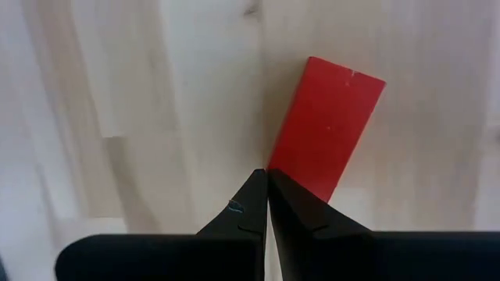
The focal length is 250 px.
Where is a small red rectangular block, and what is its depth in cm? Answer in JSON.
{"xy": [337, 94], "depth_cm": 9.7}
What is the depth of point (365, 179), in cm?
11.7
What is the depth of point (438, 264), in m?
0.036
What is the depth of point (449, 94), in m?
0.103
